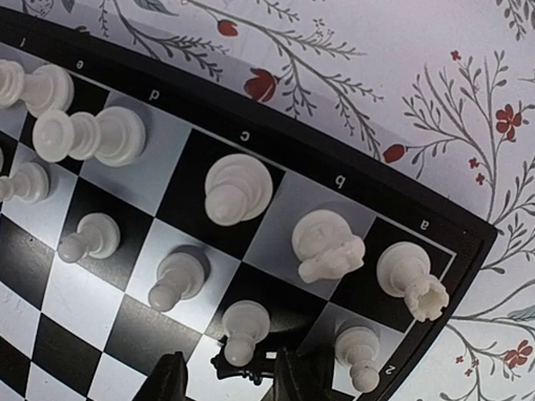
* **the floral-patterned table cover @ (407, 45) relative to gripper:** 6.4 cm right; 8.5 cm up; 5.7 cm forward.
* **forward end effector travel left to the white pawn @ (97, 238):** 3.1 cm.
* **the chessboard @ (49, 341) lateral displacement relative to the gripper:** 7.6 cm left.
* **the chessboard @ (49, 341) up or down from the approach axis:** Down.
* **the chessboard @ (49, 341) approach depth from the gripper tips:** 2.9 cm.
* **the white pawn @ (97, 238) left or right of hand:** Left.
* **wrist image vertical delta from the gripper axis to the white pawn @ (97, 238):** 2.4 cm up.
